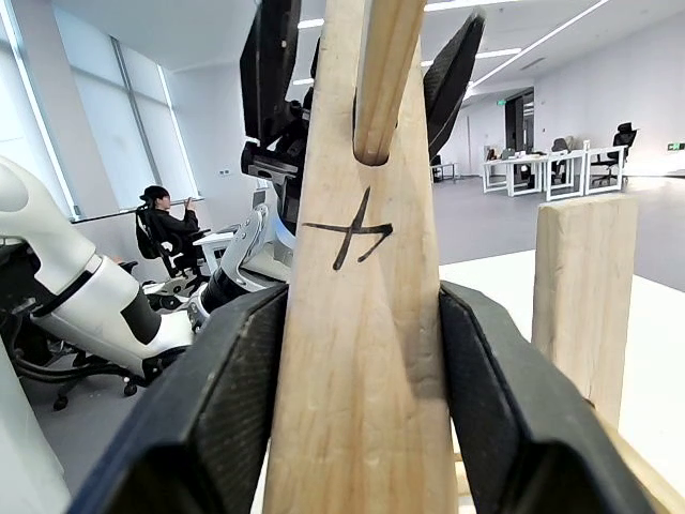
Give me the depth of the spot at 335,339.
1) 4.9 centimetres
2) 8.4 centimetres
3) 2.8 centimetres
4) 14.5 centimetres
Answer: 2
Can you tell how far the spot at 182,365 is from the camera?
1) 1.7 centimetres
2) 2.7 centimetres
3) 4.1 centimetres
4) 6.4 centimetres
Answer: 4
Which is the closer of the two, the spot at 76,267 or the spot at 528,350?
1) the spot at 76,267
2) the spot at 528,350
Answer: 2
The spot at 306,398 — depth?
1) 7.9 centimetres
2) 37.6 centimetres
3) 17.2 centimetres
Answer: 1
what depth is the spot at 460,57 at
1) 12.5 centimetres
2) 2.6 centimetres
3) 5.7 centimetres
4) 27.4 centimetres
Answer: 1
